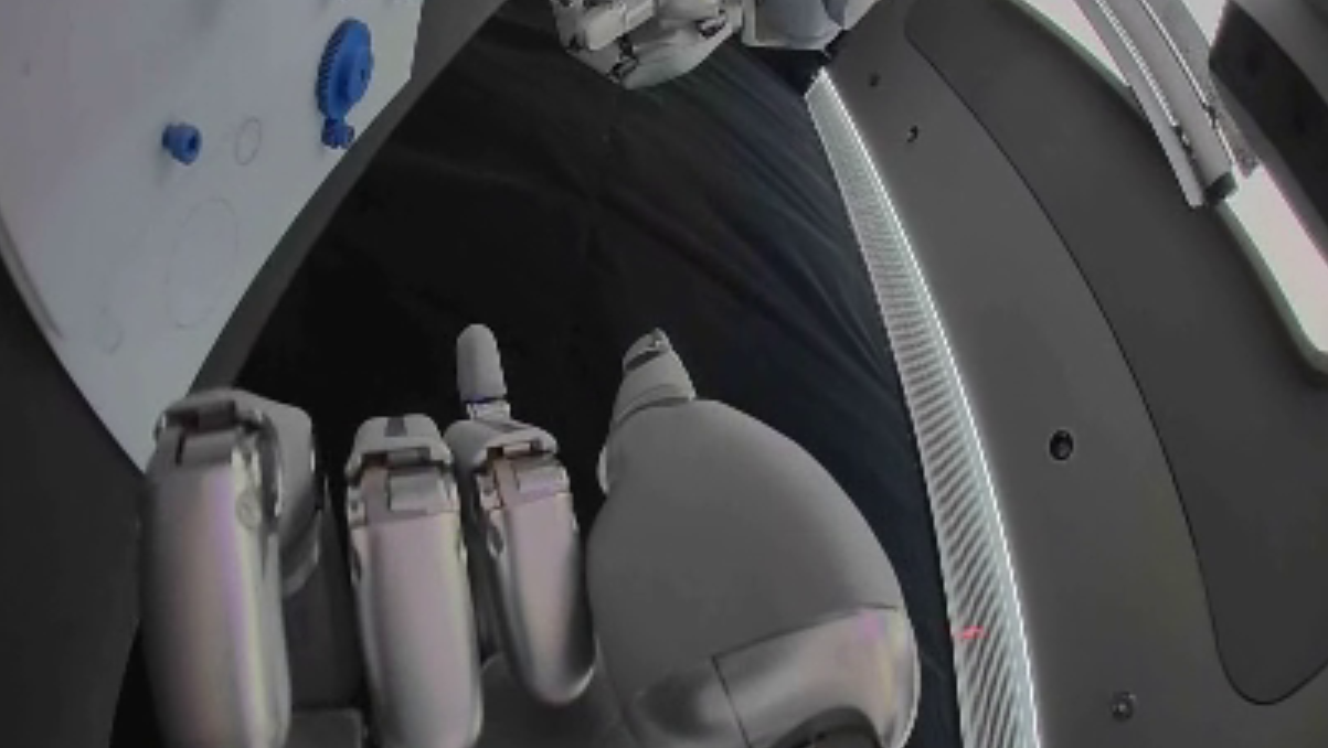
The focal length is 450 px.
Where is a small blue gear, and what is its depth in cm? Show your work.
Position in the image: (346, 61)
Endpoints: (333, 121), (358, 21)
Apparent size = sqrt((358 - 333)**2 + (121 - 21)**2) = 103 px
Actual size ~ 5.8 cm
Distance from the camera = focal length * actual size / apparent size = 450 * 5.8 / 103 = 25.3 cm
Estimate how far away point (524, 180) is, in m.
0.969
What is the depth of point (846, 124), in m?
2.209
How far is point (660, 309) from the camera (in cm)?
102.0
